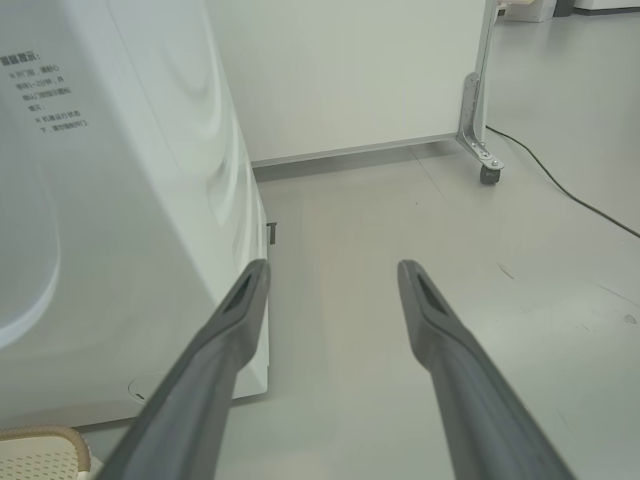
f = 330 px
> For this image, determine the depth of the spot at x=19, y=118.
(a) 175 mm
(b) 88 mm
a
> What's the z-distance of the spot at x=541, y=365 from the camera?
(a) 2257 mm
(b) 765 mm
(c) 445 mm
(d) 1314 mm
c
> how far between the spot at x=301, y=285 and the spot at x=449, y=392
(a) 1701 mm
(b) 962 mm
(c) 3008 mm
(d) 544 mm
d
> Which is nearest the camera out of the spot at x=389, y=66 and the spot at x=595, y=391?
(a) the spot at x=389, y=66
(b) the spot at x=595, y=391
b
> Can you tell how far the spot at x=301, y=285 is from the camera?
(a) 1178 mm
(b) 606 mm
b
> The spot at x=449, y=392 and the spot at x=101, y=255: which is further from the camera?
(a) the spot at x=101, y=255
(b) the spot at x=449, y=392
a
